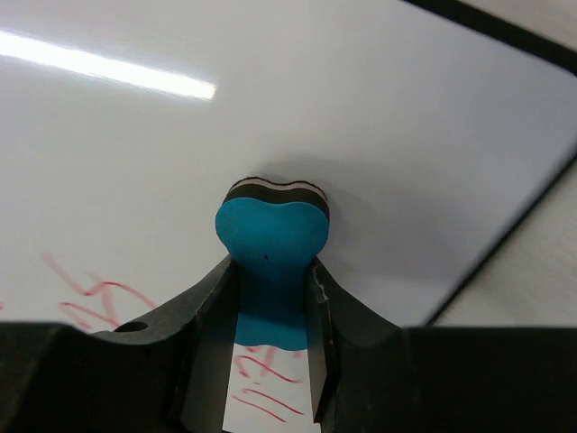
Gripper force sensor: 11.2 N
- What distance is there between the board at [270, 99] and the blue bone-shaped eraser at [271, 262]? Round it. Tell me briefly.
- Close to 0.06 m.
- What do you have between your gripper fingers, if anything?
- a blue eraser
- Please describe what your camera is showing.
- Two black gripper fingers are around a blue, bone-shaped eraser over a white board with a black edge, red marks and a bright reflection of a light.
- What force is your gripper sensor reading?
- My gripper force sensor reads 11.2 N.
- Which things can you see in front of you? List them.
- whiteboard, eraser, red marker writing, black gripper fingers
